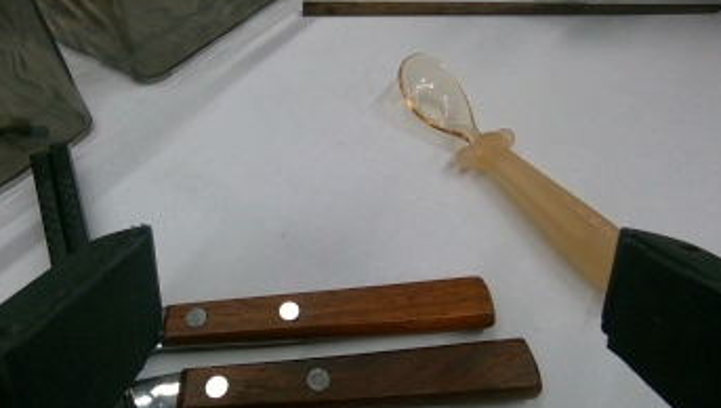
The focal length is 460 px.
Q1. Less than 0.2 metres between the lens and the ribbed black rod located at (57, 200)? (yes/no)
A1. Yes.

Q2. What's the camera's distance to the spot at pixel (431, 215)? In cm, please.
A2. 17.3

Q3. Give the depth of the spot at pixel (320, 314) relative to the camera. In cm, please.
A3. 13.3

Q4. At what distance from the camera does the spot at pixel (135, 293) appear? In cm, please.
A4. 7.3

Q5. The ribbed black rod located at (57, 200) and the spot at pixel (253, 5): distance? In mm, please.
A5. 151

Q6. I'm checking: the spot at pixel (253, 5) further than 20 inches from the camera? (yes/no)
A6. No.

